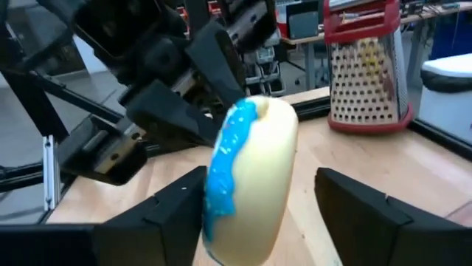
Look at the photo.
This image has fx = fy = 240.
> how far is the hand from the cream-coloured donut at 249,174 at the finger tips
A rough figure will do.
Roughly 3 cm.
